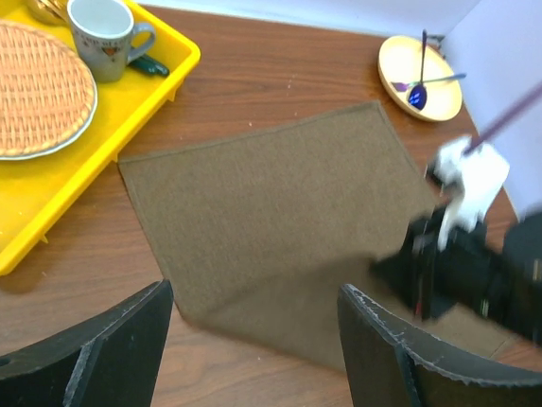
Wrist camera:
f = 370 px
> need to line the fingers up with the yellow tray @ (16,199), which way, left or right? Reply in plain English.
It's left for the yellow tray @ (16,199).
